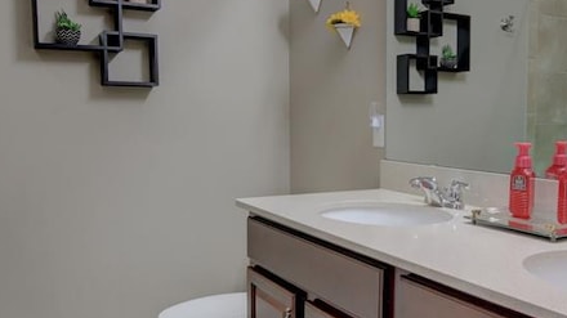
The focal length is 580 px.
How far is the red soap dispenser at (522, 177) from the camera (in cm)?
143.8
